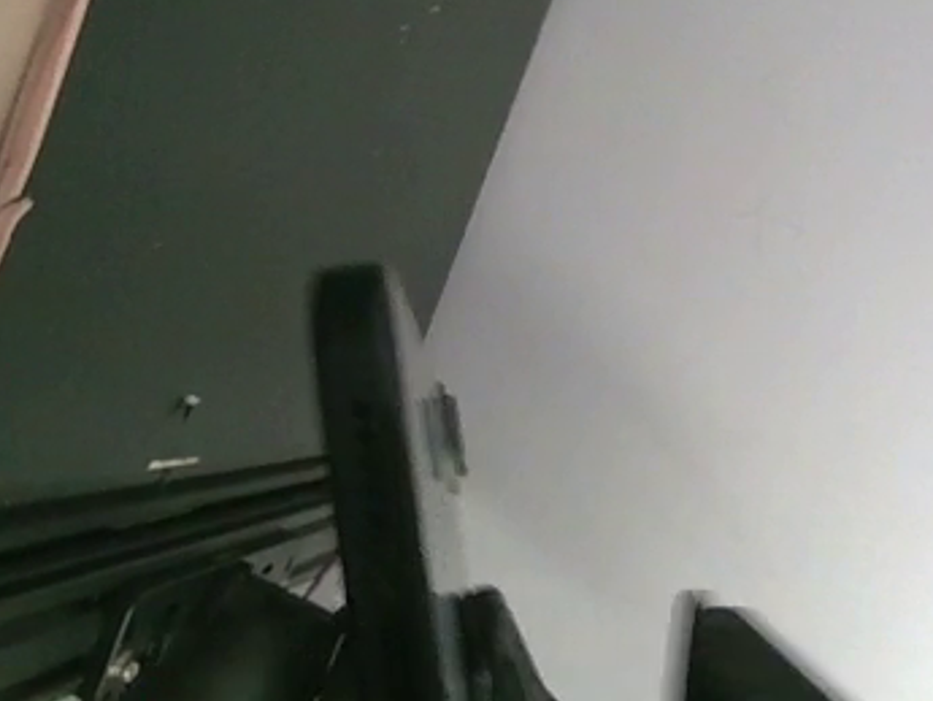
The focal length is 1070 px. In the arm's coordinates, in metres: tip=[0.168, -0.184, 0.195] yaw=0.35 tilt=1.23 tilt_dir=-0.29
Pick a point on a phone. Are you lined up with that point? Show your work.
Phone: pixel (388, 550)
Where the gripper would land if lowered straight down: left of the image
Error right in the image ≈ 0.002 m
Error up in the image ≈ 0.014 m
Image right, in the arm's axes = (cos(yaw), sin(yaw)) = (cos(0.35), sin(0.35)) = (0.939, 0.343)
Image up, in the arm's axes = (-sin(yaw), cos(yaw)) = (-0.343, 0.939)
Move = error right × image right + error up × image up = 0.002 × (0.939, 0.343) + 0.014 × (-0.343, 0.939) = (-0.003, 0.014) m
New position = tip + move = (0.168, -0.184) + (-0.003, 0.014) = (0.165, -0.170) m
Length of the move = √((-0.003)² + 0.014²) = 0.014 m
Lined up (within 0.02 m)? 0.014 < 0.02, so yes
